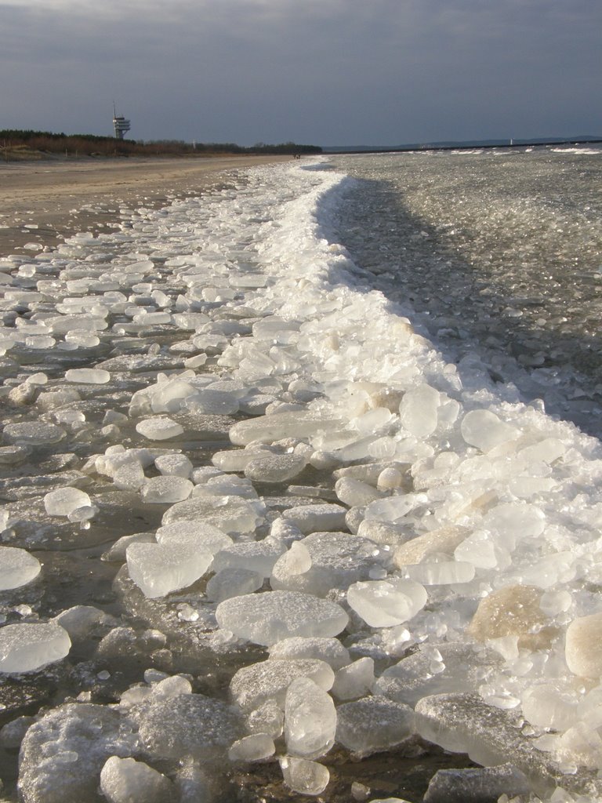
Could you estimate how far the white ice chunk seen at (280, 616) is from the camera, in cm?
Its depth is about 299 centimeters.
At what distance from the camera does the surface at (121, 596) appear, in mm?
Roughly 3175 millimeters.
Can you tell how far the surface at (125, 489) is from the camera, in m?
3.82 meters.
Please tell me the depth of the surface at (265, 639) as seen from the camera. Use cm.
The depth is 294 centimeters.
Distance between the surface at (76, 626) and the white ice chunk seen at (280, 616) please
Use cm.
It's about 56 centimeters.
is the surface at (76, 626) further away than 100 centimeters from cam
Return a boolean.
true
